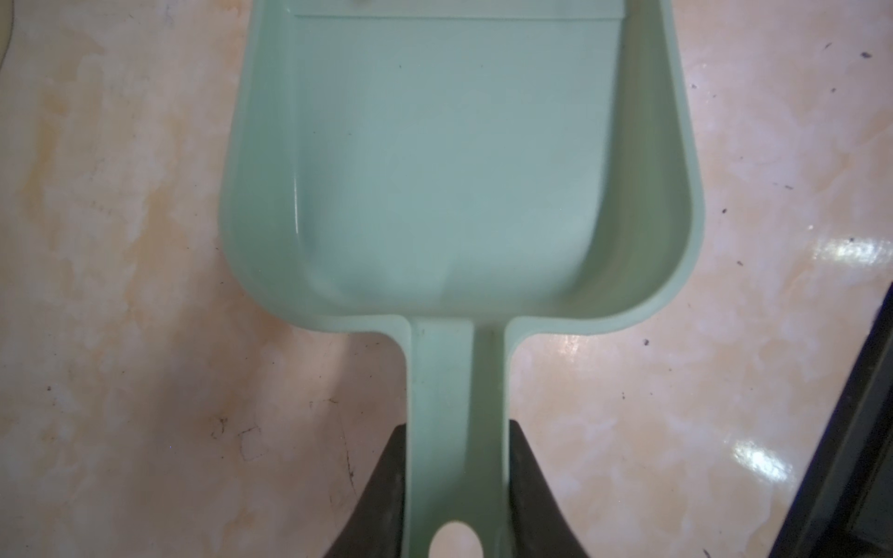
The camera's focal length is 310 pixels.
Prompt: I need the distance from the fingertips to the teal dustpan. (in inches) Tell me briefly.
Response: Looks like 3.3 inches.

